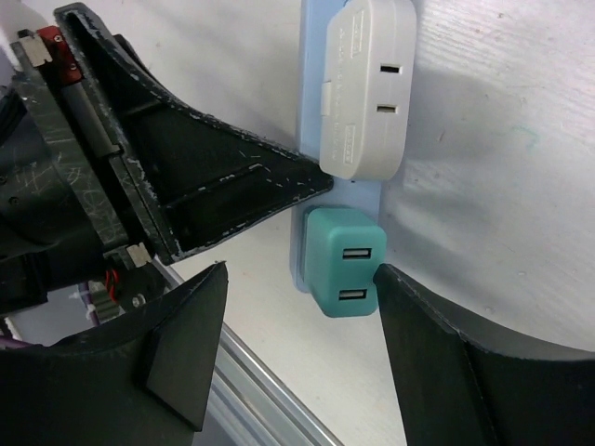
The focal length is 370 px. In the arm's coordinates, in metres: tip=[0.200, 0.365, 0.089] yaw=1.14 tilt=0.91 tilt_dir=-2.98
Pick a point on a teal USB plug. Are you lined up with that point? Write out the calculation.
Teal USB plug: pixel (346, 263)
Where the gripper would land if lowered vertically: (317, 266)
Offset right in the image ≈ 0.013 m
Offset up in the image ≈ 0.003 m
Image right, in the arm's axes = (cos(yaw), sin(yaw)) = (cos(1.14), sin(1.14)) = (0.418, 0.909)
Image up, in the arm's axes = (-sin(yaw), cos(yaw)) = (-0.909, 0.418)
Move = offset right · image right + offset up · image up = 0.013 · (0.418, 0.909) + 0.003 · (-0.909, 0.418) = (0.003, 0.013) m
Target = tip + move = (0.200, 0.365) + (0.003, 0.013) = (0.203, 0.378) m
Length of the move = √(0.003² + 0.013²) = 0.013 m
Lined up (within 0.02 m)? 0.013 < 0.02, so yes
